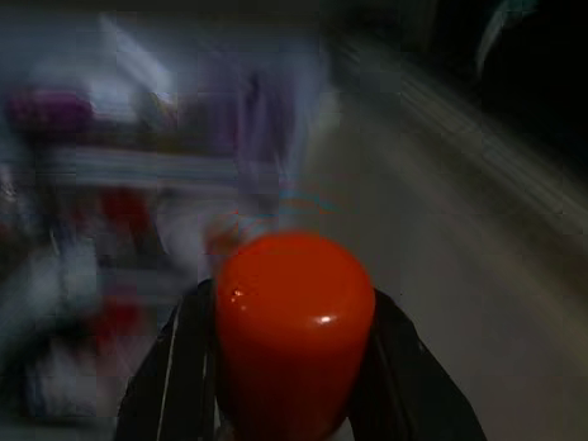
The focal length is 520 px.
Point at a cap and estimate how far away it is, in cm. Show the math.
Location: (294, 316)
Opposite edges: (219, 342), (365, 342)
Size in the image = 365 - 219 = 146 px
Actual size ≈ 2.1 cm
Distance = focal length × actual size / size in the image = 520 × 2.1 / 146 = 7.5 cm
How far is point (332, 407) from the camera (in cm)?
8.0
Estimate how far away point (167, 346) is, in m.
0.078
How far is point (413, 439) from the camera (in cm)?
6.5
